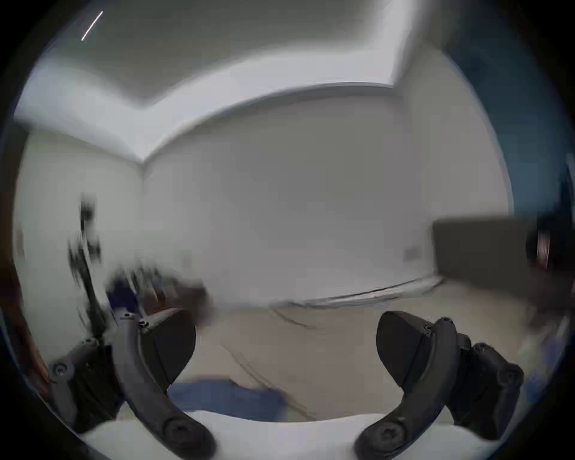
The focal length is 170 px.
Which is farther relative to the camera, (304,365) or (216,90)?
(216,90)

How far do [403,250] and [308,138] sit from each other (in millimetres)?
1296

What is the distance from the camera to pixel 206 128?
1.585 metres

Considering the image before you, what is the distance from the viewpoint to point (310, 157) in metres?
1.400

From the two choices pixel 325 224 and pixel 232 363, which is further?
pixel 325 224

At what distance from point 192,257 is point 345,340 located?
66.36 inches

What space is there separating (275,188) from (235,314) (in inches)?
51.86

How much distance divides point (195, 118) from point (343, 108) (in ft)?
5.282

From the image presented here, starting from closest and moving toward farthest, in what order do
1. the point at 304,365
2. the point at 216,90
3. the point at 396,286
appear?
the point at 304,365
the point at 396,286
the point at 216,90

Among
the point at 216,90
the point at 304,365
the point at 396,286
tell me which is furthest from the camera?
the point at 216,90

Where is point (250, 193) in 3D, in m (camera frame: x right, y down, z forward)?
(-0.342, -0.346, 1.528)

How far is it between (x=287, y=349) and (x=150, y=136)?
2.642 m

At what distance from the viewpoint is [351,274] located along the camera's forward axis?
131.2 centimetres

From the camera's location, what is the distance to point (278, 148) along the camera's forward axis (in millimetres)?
1472

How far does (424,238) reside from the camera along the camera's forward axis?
3.785ft

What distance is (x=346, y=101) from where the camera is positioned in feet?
4.264

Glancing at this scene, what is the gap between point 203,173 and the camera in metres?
1.665

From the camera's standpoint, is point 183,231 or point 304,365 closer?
point 304,365

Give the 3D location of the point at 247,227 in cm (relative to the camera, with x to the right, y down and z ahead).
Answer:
(-36.9, -3.0, 153.1)

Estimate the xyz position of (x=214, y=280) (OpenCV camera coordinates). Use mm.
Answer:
(-763, 522, 1624)

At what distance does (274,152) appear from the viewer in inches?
58.36

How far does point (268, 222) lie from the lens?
4.868ft

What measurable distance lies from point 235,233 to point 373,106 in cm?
184.0
